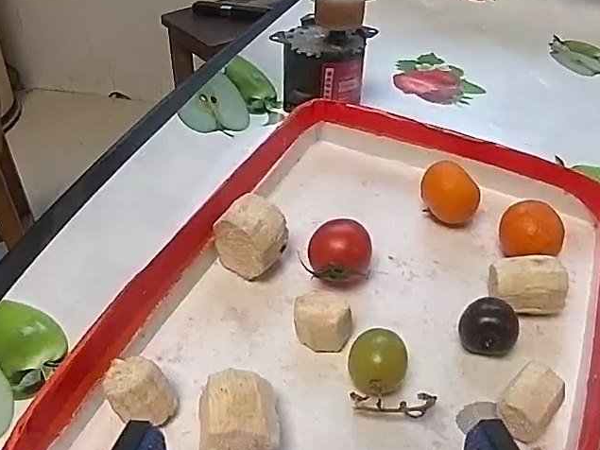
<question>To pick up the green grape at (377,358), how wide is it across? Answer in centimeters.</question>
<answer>2.5 cm.</answer>
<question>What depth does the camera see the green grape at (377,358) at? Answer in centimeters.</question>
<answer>23.5 cm.</answer>
